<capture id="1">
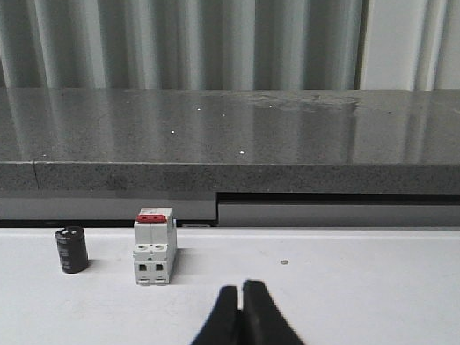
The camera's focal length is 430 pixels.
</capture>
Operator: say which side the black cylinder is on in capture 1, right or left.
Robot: Left
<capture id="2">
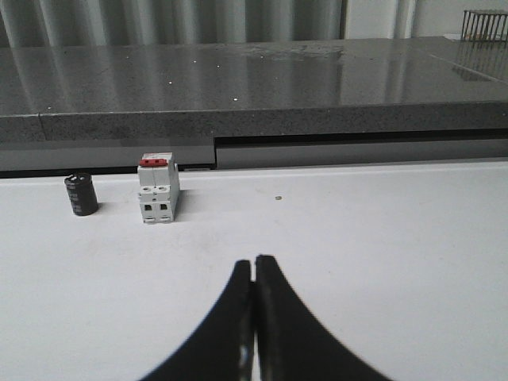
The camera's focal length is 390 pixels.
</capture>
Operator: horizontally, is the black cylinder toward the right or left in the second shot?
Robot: Left
